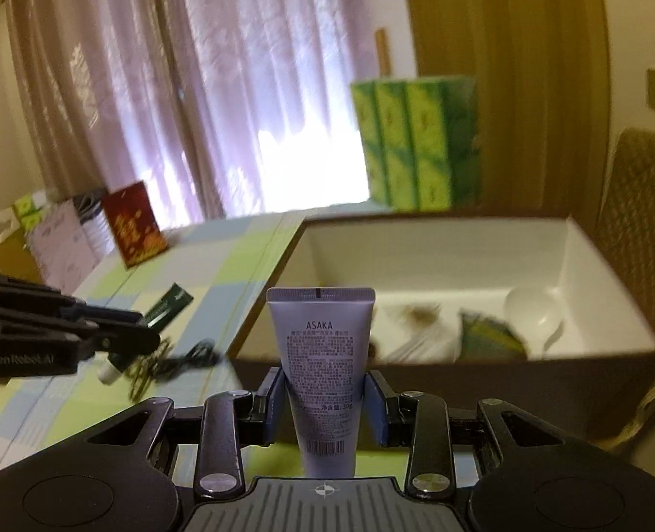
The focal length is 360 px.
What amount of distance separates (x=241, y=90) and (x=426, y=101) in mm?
1183

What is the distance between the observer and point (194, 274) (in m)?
0.625

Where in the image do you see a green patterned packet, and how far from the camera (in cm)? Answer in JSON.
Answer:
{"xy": [490, 339], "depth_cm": 34.6}

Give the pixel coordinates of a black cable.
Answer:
[185,361]

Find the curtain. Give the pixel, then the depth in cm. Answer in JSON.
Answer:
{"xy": [189, 91], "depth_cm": 137.1}

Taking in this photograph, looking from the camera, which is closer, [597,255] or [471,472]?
[471,472]

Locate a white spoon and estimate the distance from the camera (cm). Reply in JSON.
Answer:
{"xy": [536, 317], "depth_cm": 37.6}

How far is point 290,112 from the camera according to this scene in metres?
1.473

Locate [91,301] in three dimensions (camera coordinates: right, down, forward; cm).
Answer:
(-46.2, 6.3, 60.2)

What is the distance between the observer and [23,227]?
3.899 feet

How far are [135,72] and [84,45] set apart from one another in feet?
1.207

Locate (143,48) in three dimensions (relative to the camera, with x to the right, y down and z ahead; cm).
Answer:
(-80.4, -98.4, 125.4)

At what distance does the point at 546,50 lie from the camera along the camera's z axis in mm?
589

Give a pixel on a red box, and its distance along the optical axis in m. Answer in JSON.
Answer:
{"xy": [134, 227], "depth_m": 0.662}

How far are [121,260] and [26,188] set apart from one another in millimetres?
1548

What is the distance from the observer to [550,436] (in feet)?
0.209

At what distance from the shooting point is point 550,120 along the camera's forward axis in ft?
2.209

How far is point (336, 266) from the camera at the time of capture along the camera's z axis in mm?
476

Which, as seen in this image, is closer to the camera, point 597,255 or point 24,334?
point 24,334

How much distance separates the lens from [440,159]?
55.8 cm

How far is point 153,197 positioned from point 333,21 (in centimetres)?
116.1

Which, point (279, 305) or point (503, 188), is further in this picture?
point (503, 188)

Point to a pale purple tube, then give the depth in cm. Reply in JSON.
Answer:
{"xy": [323, 368], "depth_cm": 11.5}
